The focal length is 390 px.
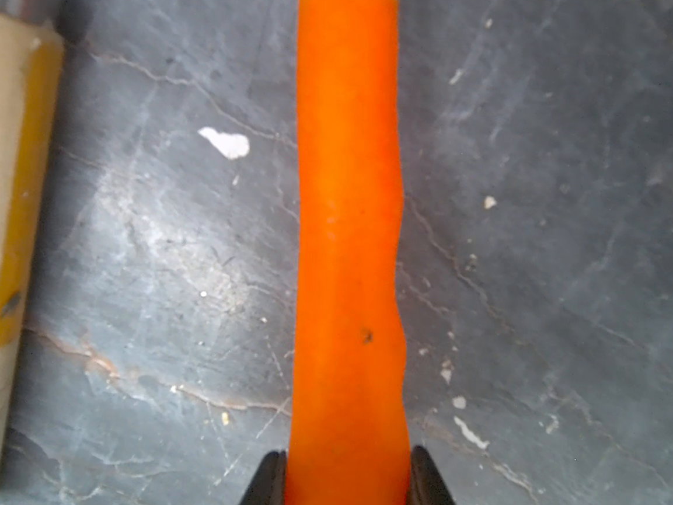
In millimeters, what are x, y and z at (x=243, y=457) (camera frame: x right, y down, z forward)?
(-27, 55, 114)

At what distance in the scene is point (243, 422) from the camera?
0.11 meters

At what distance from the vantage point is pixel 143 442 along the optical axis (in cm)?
11.4

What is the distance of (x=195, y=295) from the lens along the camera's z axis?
10.1 cm

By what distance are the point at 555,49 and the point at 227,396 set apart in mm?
113

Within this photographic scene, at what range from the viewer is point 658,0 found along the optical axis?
82mm

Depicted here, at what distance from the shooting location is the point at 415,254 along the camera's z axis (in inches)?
3.84

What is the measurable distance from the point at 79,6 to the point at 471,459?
14.4 centimetres

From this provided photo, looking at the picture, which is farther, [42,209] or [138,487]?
[138,487]

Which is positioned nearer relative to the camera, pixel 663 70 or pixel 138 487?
pixel 663 70

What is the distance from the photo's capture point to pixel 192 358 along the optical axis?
0.11 m

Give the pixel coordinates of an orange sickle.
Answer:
[346, 232]

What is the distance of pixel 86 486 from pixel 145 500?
0.02 metres

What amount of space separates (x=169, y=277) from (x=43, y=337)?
0.127ft

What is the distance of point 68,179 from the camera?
94 millimetres

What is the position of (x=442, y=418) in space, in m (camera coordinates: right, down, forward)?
(0.030, 0.043, 0.110)

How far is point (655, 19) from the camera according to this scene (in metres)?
0.08

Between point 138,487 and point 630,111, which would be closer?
point 630,111
